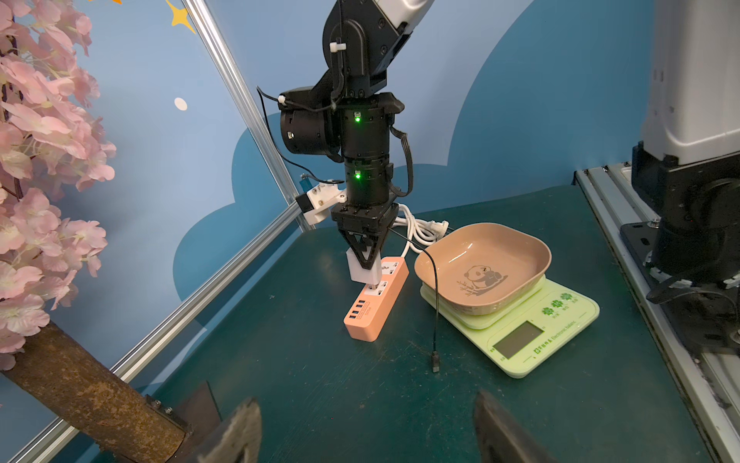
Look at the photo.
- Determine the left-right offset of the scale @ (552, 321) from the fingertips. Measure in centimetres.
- About 20.8 cm right, I think.
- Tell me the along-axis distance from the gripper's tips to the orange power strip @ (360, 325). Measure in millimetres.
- 221 mm ahead.
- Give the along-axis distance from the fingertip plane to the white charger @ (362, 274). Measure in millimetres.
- 278 mm ahead.
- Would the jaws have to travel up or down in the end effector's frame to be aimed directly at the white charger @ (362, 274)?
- It's down.
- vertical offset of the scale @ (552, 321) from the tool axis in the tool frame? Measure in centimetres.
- It's 10.6 cm down.
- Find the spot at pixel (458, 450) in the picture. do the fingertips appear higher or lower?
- In the picture, the fingertips appear higher than the spot at pixel (458, 450).
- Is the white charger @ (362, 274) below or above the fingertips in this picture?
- The white charger @ (362, 274) appears above the fingertips in the picture.
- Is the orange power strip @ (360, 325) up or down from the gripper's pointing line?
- Go down.
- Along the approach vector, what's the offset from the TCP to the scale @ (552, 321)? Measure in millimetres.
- Roughly 161 mm ahead of the tips.
